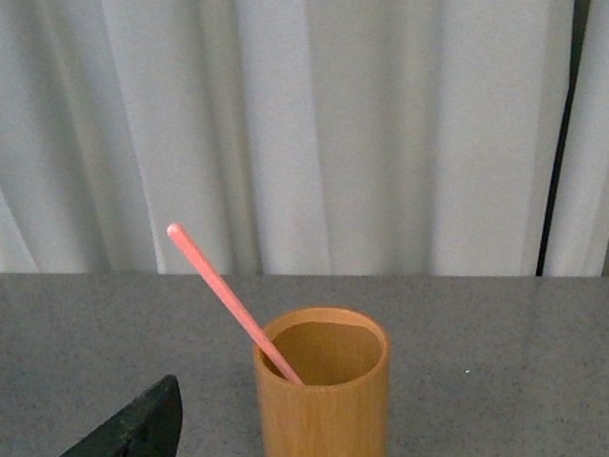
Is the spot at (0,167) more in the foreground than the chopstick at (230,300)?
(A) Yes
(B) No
B
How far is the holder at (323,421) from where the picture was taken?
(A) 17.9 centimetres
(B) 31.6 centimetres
B
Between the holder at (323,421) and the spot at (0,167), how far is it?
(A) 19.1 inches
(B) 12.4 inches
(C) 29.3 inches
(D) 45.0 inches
A
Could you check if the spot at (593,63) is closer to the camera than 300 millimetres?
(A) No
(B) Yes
A
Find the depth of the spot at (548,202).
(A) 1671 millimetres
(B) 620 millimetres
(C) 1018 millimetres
B
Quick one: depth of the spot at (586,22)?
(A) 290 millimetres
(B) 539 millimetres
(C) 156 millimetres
B
